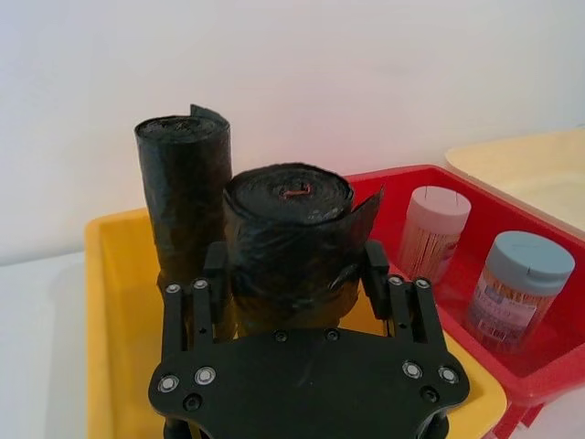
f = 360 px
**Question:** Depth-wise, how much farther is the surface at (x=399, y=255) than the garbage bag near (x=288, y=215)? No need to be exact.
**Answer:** 208 mm

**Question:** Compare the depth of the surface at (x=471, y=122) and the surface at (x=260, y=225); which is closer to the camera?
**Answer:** the surface at (x=260, y=225)

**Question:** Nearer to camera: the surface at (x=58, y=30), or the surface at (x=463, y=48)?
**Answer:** the surface at (x=58, y=30)

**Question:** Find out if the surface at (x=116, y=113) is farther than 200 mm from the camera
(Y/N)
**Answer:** Y

